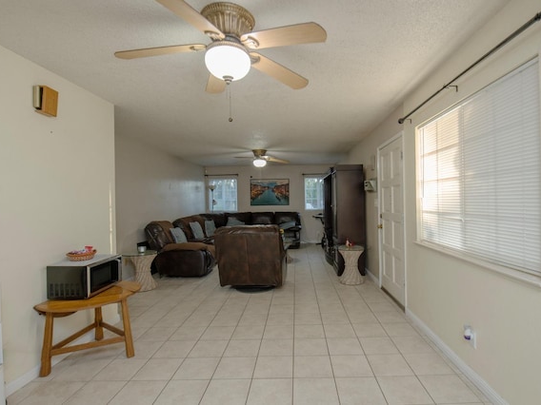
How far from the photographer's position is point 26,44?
6.30 feet

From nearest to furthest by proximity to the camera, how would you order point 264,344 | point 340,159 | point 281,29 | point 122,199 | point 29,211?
point 281,29 → point 29,211 → point 264,344 → point 122,199 → point 340,159

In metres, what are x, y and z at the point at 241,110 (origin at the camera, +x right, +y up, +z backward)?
(-0.35, 1.11, -3.35)

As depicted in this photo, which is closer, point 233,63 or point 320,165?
point 233,63

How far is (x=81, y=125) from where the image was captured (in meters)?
2.62

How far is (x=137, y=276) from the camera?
423 cm

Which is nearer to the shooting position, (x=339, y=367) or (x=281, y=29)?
(x=281, y=29)

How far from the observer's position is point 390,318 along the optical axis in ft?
9.81

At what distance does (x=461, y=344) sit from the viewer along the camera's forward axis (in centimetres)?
203

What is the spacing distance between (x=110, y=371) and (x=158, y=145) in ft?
13.3

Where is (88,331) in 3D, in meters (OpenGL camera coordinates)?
(-1.62, -1.14, -2.48)

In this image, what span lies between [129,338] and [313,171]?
687 centimetres

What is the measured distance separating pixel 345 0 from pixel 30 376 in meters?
3.30

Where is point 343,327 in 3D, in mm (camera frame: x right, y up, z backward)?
(746, -1281, -2811)

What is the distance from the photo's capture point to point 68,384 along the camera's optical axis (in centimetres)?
204

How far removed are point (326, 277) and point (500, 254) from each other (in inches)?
127

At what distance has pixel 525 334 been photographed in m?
1.46

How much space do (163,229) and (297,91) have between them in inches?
136

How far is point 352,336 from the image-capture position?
2621 mm

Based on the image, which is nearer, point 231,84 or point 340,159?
point 231,84

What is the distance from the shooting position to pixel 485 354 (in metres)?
1.77

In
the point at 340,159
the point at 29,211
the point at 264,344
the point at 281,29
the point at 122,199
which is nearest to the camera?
the point at 281,29

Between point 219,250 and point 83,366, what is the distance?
1.96m
